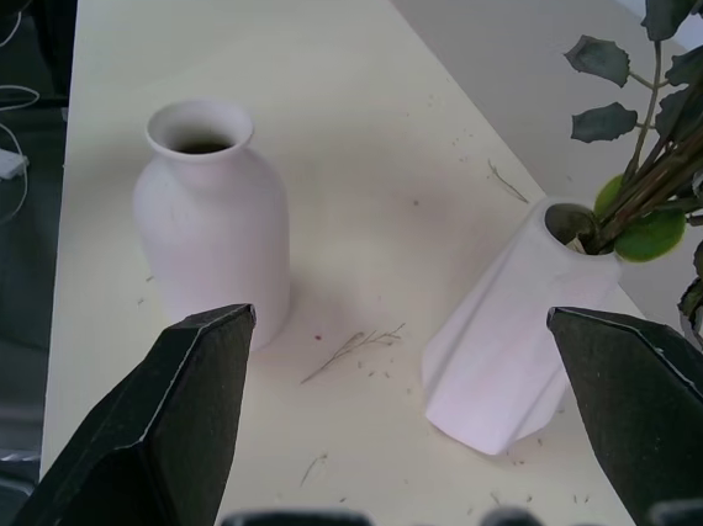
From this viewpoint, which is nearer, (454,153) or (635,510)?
(635,510)

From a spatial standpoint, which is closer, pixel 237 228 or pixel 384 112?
pixel 237 228

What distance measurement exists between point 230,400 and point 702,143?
156mm

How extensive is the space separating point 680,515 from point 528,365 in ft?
0.591

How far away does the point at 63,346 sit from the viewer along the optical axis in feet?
0.953

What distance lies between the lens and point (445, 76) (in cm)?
56.3

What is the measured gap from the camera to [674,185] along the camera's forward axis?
16.0 cm

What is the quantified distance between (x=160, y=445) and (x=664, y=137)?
18.3cm

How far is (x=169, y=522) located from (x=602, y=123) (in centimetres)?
19.4

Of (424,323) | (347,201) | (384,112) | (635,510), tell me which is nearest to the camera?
(635,510)

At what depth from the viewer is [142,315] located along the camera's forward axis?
0.311 metres

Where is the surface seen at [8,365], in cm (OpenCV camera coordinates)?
(-31.7, 9.5, 45.3)

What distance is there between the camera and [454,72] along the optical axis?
0.572 m

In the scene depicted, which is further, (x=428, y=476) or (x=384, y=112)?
(x=384, y=112)

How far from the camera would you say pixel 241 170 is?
22.0 centimetres

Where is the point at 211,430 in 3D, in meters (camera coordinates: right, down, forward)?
(-0.022, 0.027, 0.077)

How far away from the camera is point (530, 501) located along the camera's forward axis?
0.868 feet

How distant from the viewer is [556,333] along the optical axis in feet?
0.331

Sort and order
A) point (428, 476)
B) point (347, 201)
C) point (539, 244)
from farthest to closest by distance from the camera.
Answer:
point (347, 201) → point (428, 476) → point (539, 244)

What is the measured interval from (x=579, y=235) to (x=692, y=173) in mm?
51

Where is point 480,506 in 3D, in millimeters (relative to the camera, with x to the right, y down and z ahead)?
(70, 132, 259)

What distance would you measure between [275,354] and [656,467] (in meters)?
0.254

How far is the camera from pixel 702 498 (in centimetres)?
6.3
